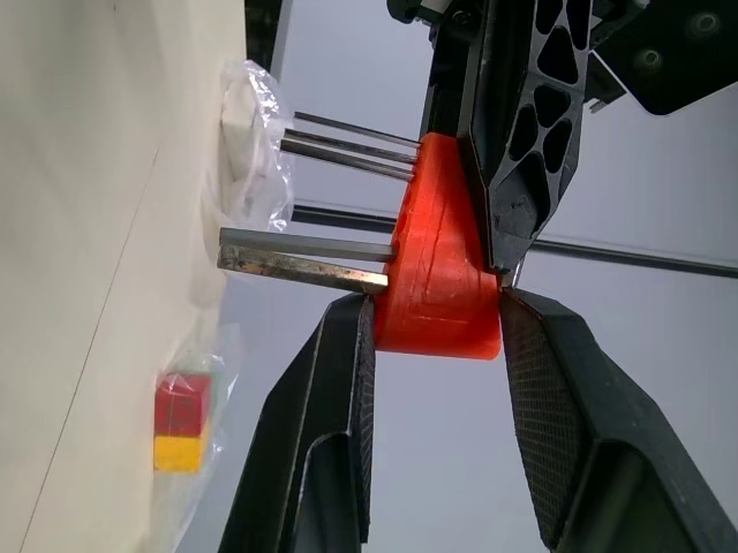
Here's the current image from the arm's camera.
Input: What's the camera depth reading for the surface at x=373, y=347? Tell me briefly.
Output: Somewhere near 9.1 cm.
Input: Okay, the surface at x=46, y=68 versus the hex key holder at pixel x=438, y=278: which one's closer to the camera? Tell me briefly.
Output: The hex key holder at pixel x=438, y=278, I think.
Input: Find the distance between the surface at x=677, y=33 and the camera. Tell me briefly.
Output: That's 13.6 cm.
Input: What's the straight distance from the surface at x=570, y=150 over to the hex key holder at pixel x=438, y=278? Tell me briefly.
Output: ~4.6 cm
Input: depth from camera for the surface at x=543, y=88
Tell me briefly.
Output: 10.0 cm or so.
Input: Assess if the surface at x=570, y=150 is at a larger distance from the camera than the surface at x=288, y=393. (Y/N)
Output: Y.
